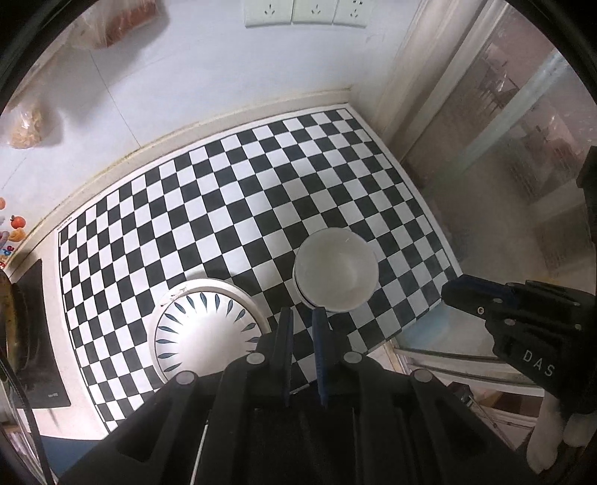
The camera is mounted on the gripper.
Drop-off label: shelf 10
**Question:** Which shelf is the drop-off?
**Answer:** Shelf 10

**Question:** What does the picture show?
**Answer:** A wrist or gripper camera looks down at a counter with a plate and a pale round bowl or cup, with black gripper jaws at the bottom edge.

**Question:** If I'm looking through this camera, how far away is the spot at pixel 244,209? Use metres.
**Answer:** 0.42

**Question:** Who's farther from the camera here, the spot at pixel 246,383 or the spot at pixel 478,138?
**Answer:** spot at pixel 478,138

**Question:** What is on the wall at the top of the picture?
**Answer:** It is a row of white electrical sockets.

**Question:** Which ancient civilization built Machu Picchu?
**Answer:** The Inca

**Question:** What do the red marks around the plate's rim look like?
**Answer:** The marks on the plate are dark blue, not red, and look like small petals or leaves.

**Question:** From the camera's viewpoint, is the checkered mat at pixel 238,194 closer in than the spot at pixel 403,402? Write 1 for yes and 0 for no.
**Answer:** 0

